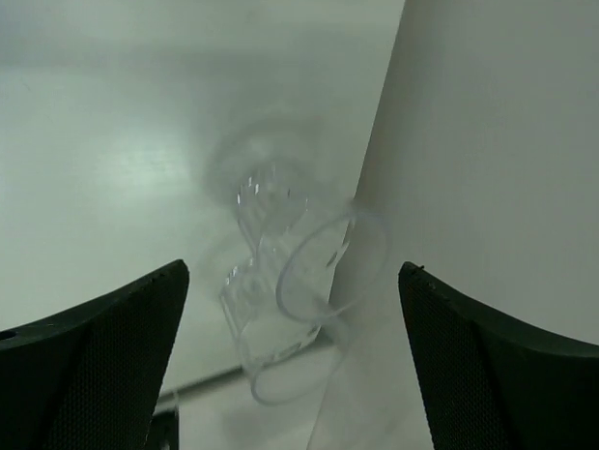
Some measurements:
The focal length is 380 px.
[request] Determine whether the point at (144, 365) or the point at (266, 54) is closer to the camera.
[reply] point at (144, 365)
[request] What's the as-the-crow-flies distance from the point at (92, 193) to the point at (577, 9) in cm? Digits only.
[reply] 28.9
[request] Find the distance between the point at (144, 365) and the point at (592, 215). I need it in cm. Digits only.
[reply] 23.3
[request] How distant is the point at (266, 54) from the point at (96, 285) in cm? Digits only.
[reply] 19.0
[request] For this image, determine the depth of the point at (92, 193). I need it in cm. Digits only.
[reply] 22.4
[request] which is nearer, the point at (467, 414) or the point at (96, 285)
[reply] point at (467, 414)
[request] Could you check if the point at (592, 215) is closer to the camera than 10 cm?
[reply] No
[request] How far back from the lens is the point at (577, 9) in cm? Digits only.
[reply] 19.6
